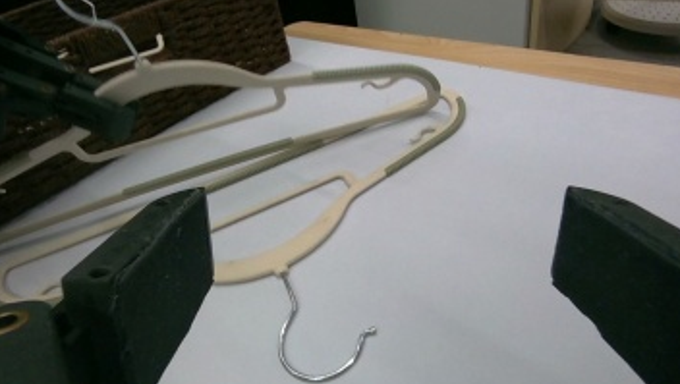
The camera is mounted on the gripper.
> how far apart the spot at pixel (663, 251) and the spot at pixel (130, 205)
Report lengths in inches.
Best guess: 14.8 in.
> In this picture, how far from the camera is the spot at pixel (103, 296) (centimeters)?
I'd say 6.3 cm.
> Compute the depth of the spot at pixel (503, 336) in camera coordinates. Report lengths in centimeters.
Its depth is about 21.0 cm.
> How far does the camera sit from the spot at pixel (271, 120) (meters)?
It's roughly 0.429 m from the lens.
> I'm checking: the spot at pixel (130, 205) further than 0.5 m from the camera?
no
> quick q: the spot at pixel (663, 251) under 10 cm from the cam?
yes
